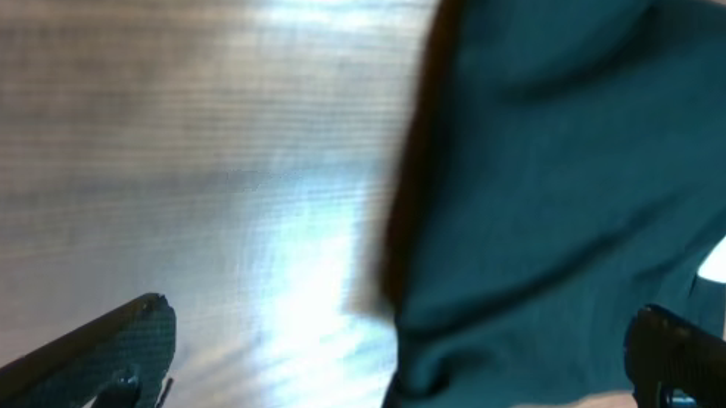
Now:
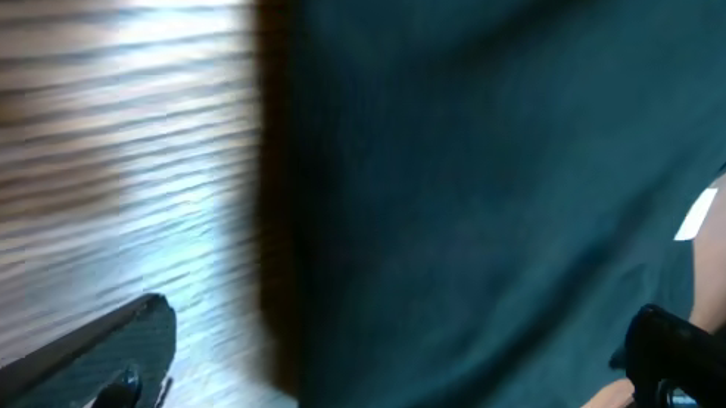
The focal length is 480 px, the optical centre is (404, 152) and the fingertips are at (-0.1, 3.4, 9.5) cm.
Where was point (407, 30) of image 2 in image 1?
[506, 79]
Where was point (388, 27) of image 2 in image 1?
[496, 75]
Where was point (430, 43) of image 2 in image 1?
[518, 89]
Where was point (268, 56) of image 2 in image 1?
[429, 79]
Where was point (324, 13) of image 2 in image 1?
[464, 62]
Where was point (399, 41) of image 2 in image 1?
[501, 84]
